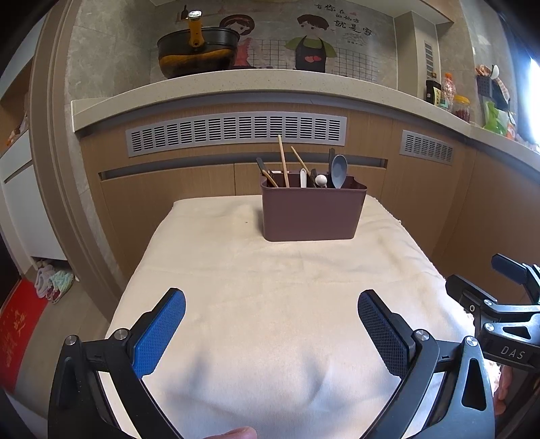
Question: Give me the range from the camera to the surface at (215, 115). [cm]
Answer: 43.0

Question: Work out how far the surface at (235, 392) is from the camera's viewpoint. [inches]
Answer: 6.1

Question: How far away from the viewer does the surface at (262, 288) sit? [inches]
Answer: 10.9

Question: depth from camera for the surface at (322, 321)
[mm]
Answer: 231

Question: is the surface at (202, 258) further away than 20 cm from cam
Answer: yep

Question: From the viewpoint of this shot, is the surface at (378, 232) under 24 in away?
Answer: yep

